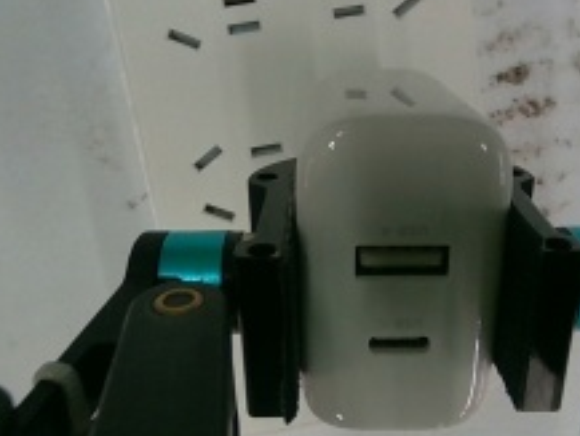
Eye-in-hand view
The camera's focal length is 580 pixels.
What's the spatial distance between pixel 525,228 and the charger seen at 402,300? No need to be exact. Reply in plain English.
The Euclidean distance from pixel 525,228 to the charger seen at 402,300 measures 0.02 metres.

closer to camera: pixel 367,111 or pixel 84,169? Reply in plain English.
In the depth comparison of pixel 367,111 and pixel 84,169, the closer one is pixel 367,111.

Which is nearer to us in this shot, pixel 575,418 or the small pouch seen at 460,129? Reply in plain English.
I can't answer that: there isn't a small pouch in the photo.

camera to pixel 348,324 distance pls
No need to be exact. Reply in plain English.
From the viewpoint of this photo, pixel 348,324 is 0.09 metres away.

